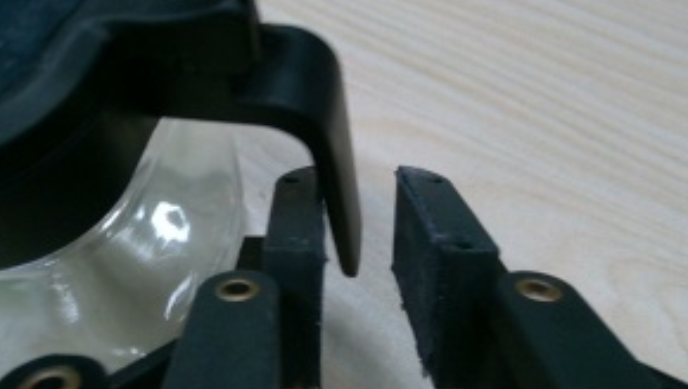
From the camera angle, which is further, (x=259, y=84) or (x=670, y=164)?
(x=670, y=164)

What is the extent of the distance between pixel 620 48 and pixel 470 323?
167mm

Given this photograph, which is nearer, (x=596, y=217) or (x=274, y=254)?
(x=274, y=254)

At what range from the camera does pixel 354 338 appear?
0.128 m

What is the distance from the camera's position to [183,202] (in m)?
0.139

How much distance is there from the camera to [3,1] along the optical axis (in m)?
0.061

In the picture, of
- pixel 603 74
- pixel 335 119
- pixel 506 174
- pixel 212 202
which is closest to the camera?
pixel 335 119

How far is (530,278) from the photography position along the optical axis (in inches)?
2.93

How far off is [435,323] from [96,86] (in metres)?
0.057

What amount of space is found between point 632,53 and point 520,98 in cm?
5.5

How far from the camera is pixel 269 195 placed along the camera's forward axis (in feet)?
0.489

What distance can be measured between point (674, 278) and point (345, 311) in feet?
0.290

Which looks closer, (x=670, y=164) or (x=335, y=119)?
(x=335, y=119)

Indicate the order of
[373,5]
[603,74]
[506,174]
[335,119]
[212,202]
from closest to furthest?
[335,119] → [212,202] → [506,174] → [603,74] → [373,5]

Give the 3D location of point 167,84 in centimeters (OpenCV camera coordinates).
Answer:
(-2.4, -1.5, 6.8)

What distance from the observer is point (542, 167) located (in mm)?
163

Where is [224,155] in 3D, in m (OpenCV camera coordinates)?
(-0.037, -0.012, 0.157)

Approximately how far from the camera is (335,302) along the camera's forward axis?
134 millimetres

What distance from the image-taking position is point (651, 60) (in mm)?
197

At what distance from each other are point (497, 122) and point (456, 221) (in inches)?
3.99

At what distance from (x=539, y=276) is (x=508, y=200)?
8.4cm

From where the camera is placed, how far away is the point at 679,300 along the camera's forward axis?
0.454 ft

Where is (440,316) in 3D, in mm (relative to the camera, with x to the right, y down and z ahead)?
(14, 18, 77)
